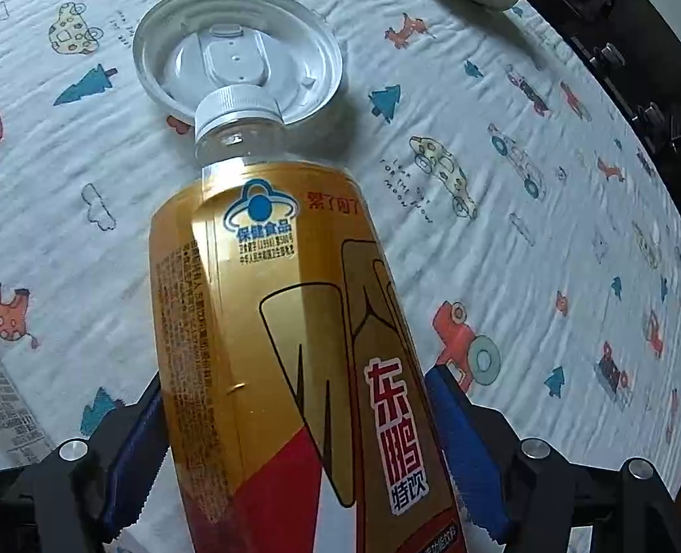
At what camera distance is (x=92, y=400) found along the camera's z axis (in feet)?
0.37

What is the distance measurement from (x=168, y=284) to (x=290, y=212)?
0.109 feet

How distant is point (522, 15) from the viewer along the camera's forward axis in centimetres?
32.9

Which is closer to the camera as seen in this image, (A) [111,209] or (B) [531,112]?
(A) [111,209]

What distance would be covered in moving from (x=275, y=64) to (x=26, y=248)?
141 millimetres

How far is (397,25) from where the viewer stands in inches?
8.97

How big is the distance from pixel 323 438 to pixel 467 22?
0.33 metres

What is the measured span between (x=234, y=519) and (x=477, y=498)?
51mm

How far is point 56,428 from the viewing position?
0.342ft

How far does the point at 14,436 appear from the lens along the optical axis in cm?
7.7

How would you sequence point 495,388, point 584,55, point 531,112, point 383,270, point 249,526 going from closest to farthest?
point 249,526, point 383,270, point 495,388, point 531,112, point 584,55

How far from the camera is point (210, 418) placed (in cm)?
7.5

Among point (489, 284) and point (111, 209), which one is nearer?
point (111, 209)

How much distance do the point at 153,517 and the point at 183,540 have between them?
0.045ft

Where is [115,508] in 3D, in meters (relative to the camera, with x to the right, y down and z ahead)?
(-0.043, 0.047, 0.061)

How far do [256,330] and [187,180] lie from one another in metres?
0.10

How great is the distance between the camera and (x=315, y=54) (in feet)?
0.60

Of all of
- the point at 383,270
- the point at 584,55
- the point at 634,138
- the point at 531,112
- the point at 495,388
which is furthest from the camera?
the point at 584,55

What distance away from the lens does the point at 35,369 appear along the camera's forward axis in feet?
0.35

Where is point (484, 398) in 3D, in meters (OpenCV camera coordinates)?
(0.067, 0.056, 0.171)

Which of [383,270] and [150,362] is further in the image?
[150,362]

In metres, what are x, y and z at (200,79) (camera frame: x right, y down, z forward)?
(-0.062, -0.090, 0.159)

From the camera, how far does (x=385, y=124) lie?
0.19m
